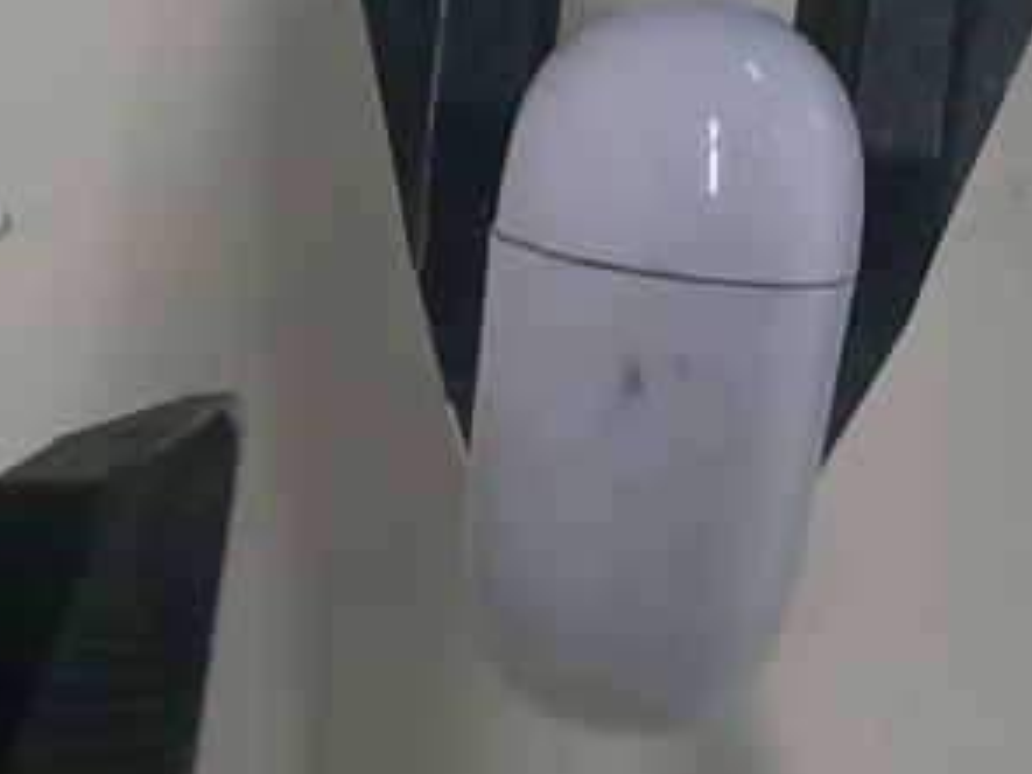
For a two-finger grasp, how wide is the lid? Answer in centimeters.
approx. 2.2 cm
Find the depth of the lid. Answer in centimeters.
approx. 8.0 cm
